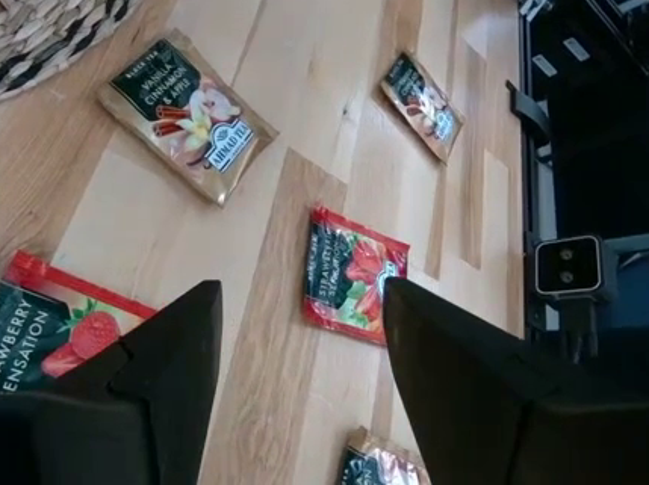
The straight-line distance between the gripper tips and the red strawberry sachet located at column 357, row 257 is 17.4 centimetres.
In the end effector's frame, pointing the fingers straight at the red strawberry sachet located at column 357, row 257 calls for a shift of 4.4 centimetres right and 6.0 centimetres down.
